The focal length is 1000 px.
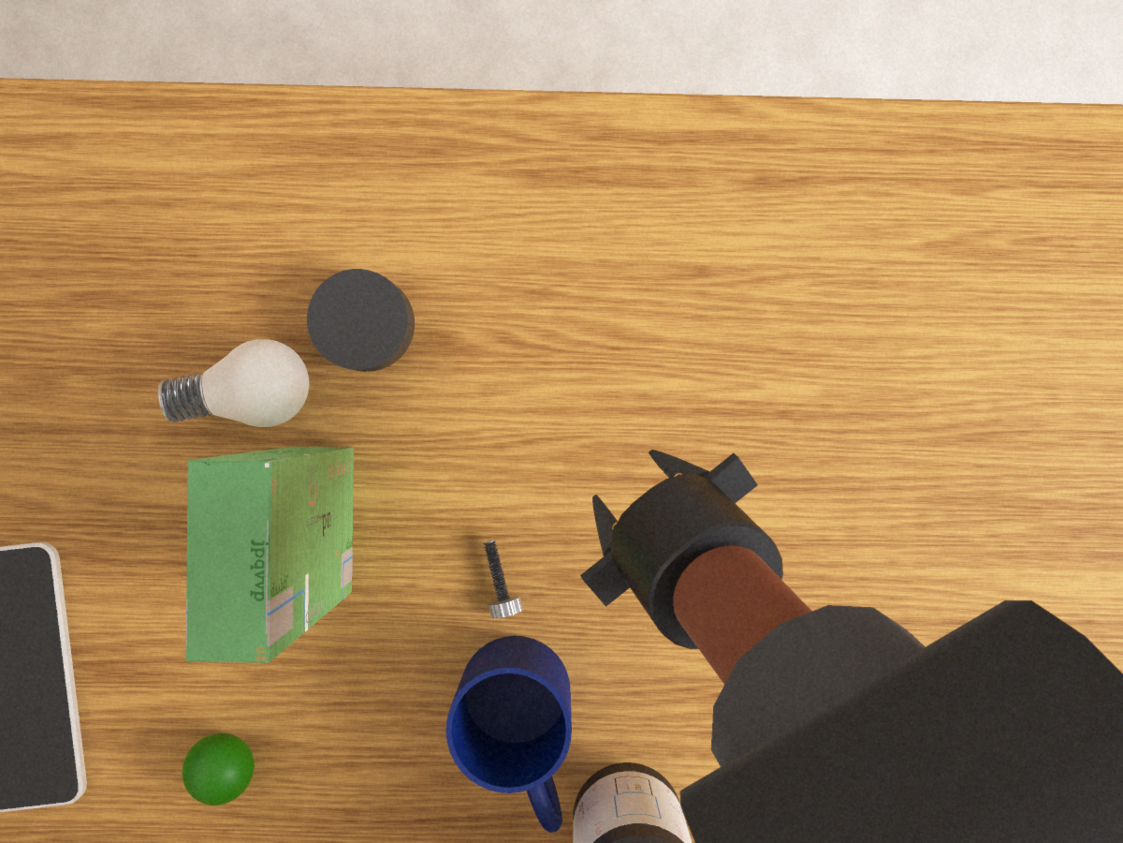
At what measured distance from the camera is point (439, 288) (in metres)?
0.598

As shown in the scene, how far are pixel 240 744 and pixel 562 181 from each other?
38.0cm

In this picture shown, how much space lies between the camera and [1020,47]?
1268 mm

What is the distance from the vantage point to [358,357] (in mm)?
570

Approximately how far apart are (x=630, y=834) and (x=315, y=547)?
214 millimetres

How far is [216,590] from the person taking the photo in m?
0.428

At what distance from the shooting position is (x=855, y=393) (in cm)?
59.9

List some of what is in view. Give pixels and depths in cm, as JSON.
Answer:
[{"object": "cap", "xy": [360, 320], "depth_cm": 57.0}, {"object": "box", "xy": [266, 549], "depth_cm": 42.8}]

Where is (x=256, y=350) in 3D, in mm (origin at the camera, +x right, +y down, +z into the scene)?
(-169, -39, 555)

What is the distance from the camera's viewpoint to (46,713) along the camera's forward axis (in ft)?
1.943

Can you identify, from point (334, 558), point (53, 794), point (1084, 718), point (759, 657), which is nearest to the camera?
point (1084, 718)

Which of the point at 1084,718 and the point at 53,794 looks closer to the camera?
the point at 1084,718

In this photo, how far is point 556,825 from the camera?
21.32 inches

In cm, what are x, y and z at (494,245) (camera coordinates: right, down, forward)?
(-4.0, -10.5, 59.8)

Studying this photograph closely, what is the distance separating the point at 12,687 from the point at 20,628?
0.116ft

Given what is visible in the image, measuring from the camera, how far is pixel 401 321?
570 millimetres

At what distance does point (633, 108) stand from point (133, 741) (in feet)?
1.588
